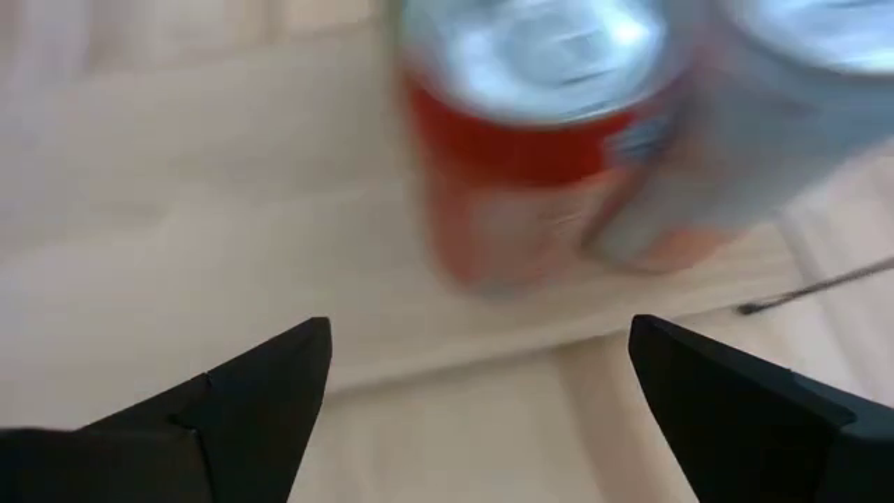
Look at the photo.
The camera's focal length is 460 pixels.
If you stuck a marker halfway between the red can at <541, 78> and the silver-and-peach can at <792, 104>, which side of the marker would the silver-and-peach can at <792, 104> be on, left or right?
right
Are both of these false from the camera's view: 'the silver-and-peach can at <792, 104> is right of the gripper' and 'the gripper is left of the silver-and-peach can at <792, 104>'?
no
